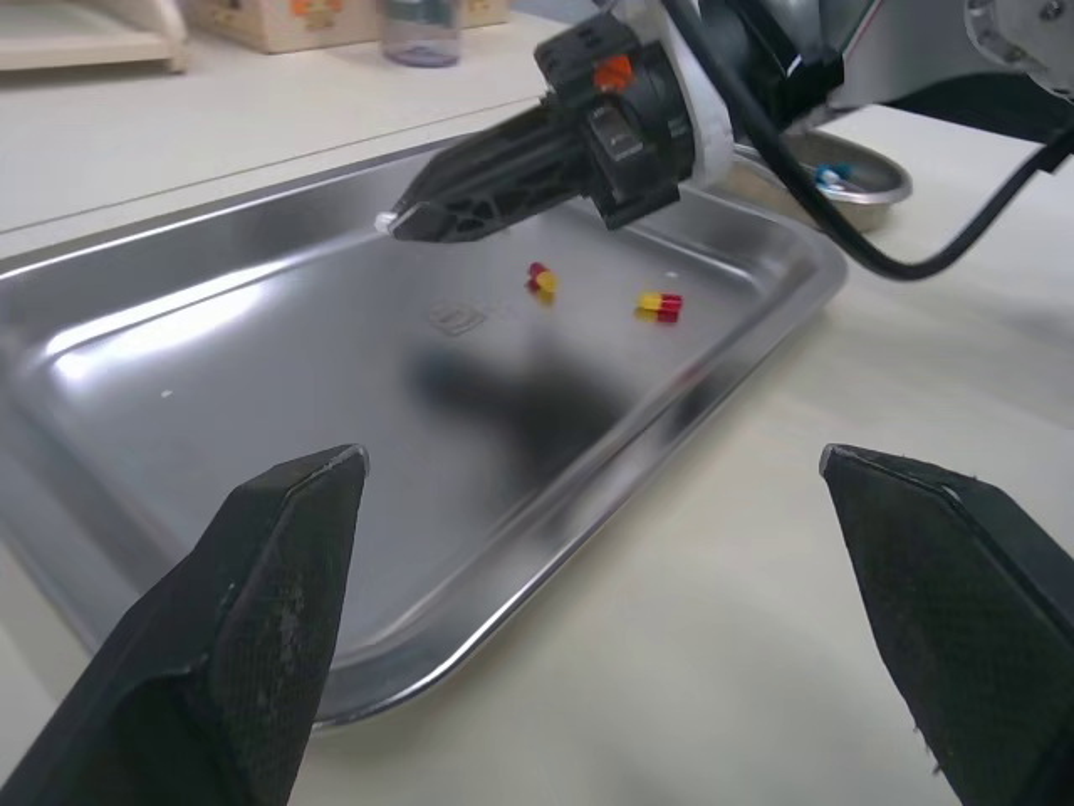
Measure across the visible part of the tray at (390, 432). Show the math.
Actual size ~ 23.7 cm
Edges: (11, 536), (809, 318)
Size in pixels = sqrt((809 - 11)**2 + (536 - 318)**2) = 827 px
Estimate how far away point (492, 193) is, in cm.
21.1
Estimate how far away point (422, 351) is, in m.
0.24
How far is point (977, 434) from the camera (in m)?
0.23
